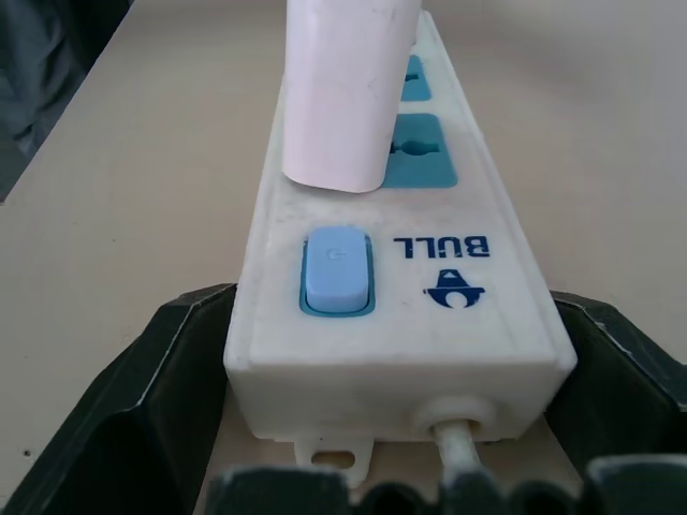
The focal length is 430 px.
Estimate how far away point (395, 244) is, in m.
0.082
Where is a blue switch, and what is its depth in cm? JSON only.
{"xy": [338, 274], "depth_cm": 7.4}
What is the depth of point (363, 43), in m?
0.069
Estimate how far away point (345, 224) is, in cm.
8.6
